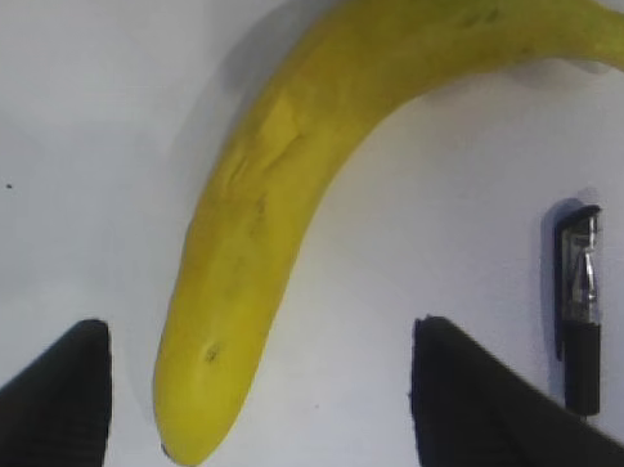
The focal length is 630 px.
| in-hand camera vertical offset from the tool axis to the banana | 6 cm up |
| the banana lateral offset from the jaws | 6 cm right |
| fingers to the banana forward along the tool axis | 8 cm |
